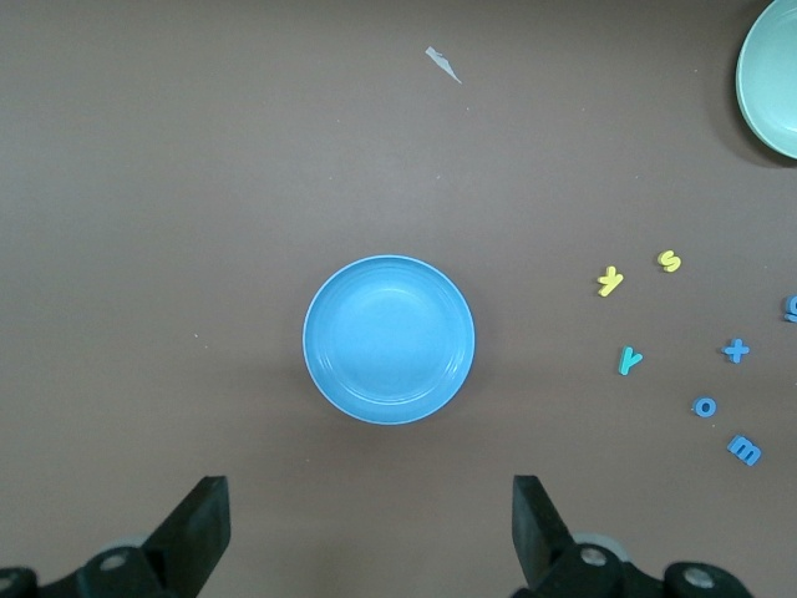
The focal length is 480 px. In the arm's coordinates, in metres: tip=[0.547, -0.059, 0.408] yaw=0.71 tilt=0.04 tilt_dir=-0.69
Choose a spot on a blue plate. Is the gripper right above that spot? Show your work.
Blue plate: pixel (389, 323)
Going straight down, the gripper lands at: (391, 314)
Offset right in the image ≈ -0.003 m
Offset up in the image ≈ -0.010 m
Image right, in the arm's axes = (cos(yaw), sin(yaw)) = (cos(0.71), sin(0.71)) = (0.758, 0.652)
Image up, in the arm's axes = (-sin(yaw), cos(yaw)) = (-0.652, 0.758)
Move = offset right × image right + offset up × image up = -0.003 × (0.758, 0.652) + (-0.010) × (-0.652, 0.758) = (0.004, -0.010) m
Target = tip + move = (0.547, -0.059) + (0.004, -0.010) = (0.551, -0.069) m
Distance to move = √(0.004² + (-0.010)²) = 0.011 m
Lined up (within 0.02 m)? 0.011 < 0.02, so yes
